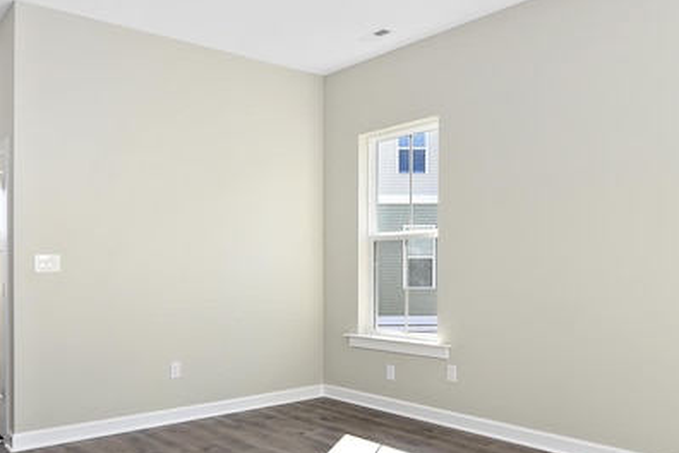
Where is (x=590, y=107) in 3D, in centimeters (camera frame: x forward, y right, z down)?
(396, 152, -72)

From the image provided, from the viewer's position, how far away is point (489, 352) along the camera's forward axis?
14.5 feet

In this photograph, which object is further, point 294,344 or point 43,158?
point 294,344

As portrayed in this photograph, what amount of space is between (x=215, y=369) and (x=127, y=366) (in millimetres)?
774

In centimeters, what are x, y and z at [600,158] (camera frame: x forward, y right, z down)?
(390, 157, -40)

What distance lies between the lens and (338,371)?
220 inches

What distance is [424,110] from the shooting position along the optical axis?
4945 millimetres

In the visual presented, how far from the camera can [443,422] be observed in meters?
4.65

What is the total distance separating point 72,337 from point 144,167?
136 cm

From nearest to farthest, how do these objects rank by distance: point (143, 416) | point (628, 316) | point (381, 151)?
point (628, 316), point (143, 416), point (381, 151)

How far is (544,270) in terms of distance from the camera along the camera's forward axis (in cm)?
415

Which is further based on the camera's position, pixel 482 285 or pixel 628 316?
pixel 482 285

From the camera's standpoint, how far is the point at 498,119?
14.6 feet

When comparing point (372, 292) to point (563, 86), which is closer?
point (563, 86)

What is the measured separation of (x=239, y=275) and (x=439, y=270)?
1654mm

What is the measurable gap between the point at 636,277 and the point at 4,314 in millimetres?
4093

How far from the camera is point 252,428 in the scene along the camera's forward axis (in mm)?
4497

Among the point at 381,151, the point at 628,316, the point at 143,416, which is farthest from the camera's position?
the point at 381,151

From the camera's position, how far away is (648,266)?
367 centimetres

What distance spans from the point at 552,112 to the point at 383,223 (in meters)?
1.77

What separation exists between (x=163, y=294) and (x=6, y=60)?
6.53ft

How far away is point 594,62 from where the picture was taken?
3.95 metres

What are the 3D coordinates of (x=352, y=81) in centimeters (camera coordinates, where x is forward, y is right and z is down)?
(560, 10, -129)
